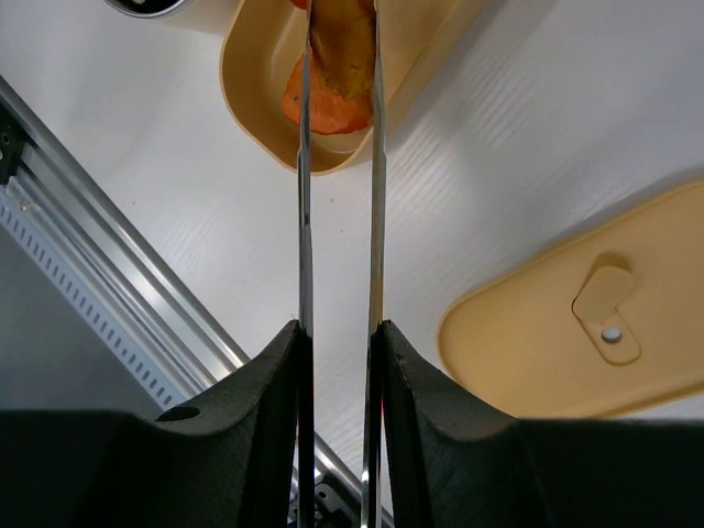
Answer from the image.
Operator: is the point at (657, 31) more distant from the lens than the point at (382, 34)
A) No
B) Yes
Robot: A) No
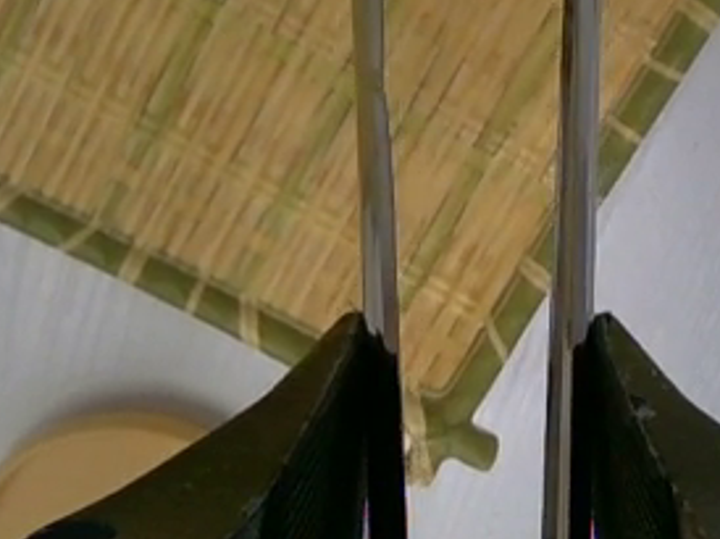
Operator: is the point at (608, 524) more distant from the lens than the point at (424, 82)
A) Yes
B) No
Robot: B) No
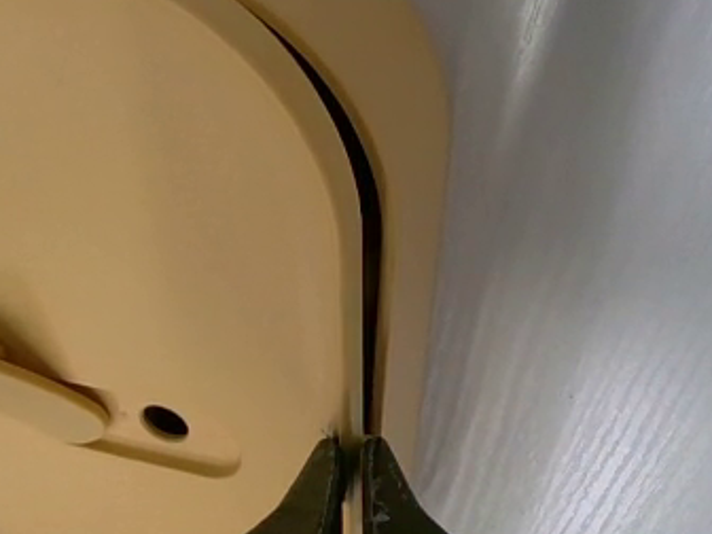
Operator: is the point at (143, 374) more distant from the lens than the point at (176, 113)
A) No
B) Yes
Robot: B) Yes
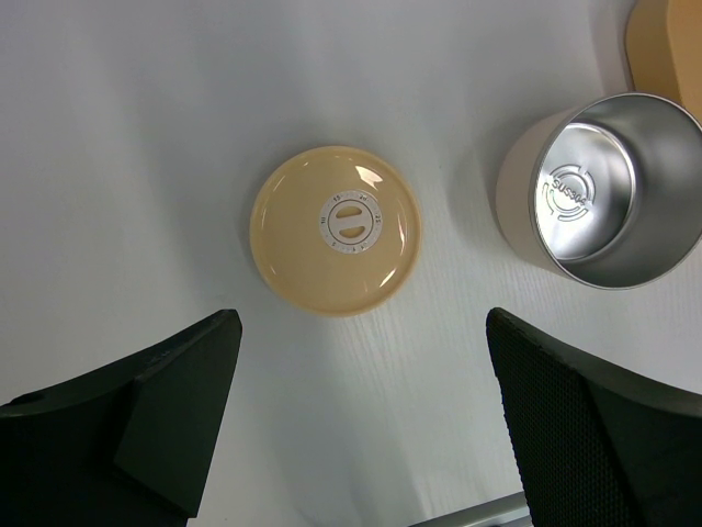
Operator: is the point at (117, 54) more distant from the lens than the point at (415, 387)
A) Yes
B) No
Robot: B) No
